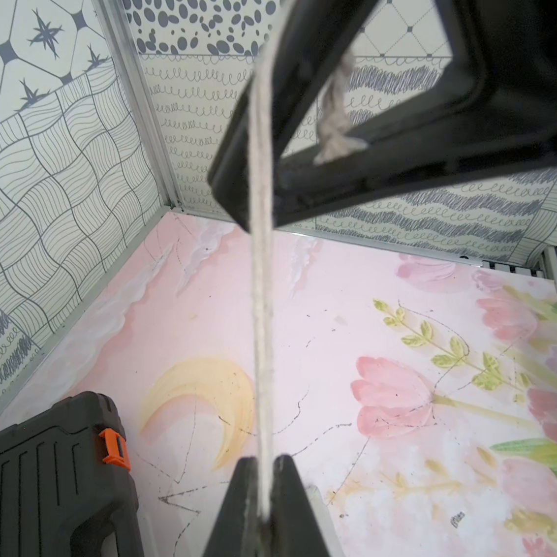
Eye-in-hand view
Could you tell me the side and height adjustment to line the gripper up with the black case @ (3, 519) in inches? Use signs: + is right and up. [-9.4, -9.0]
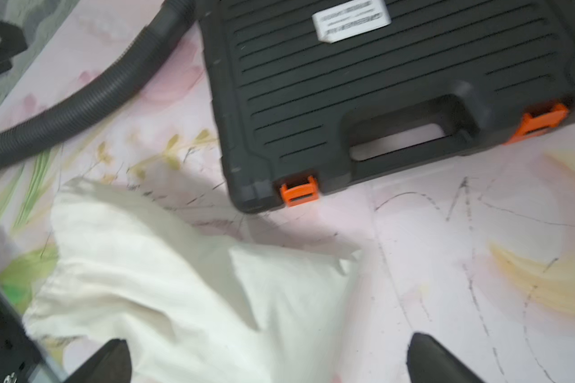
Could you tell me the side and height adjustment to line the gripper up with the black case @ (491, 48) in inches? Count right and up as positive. [+8.1, +2.6]
